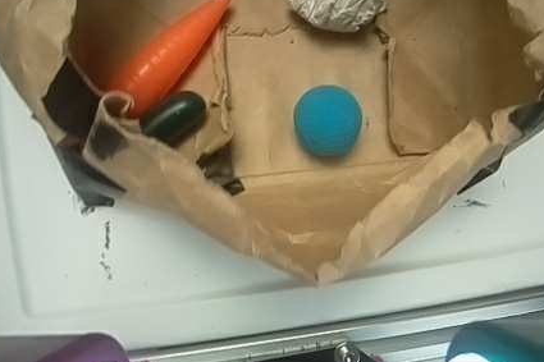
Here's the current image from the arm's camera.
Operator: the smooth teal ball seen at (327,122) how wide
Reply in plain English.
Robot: From the image, the width of the smooth teal ball seen at (327,122) is estimated at 3.9 centimetres.
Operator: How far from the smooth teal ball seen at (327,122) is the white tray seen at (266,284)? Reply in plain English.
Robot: The vector from the white tray seen at (266,284) to the smooth teal ball seen at (327,122) has a length of 10.7 centimetres.
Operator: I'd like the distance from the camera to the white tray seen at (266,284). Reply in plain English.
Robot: The estimated depth of the white tray seen at (266,284) from the camera is 26.8 centimetres.
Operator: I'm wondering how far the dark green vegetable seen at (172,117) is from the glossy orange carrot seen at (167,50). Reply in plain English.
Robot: Measured in 3D, the distance from the glossy orange carrot seen at (167,50) to the dark green vegetable seen at (172,117) is 4.1 centimetres.
